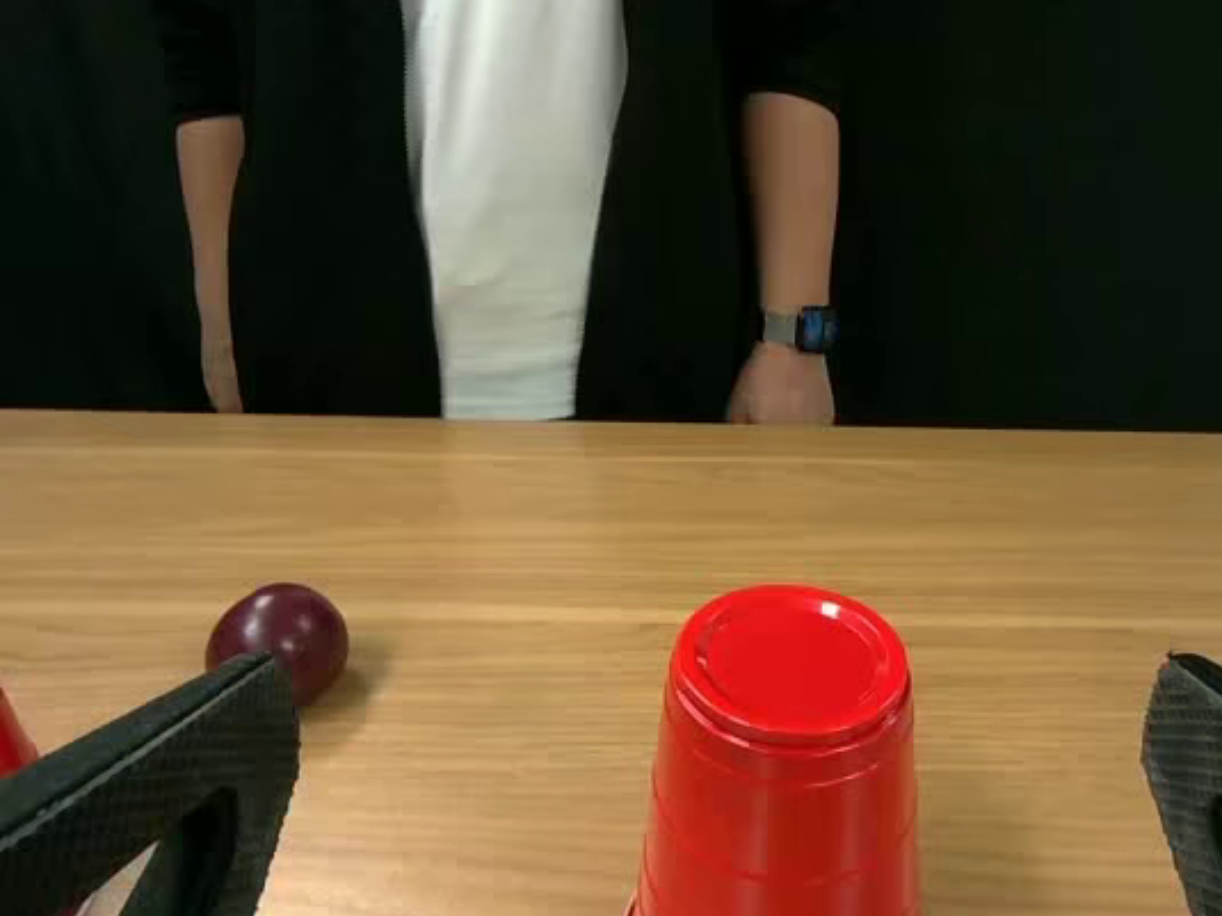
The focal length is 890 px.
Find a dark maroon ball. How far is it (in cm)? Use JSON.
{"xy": [291, 622], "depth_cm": 36.1}
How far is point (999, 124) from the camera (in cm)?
76.3
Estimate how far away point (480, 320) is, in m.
0.667
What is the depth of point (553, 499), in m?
0.546
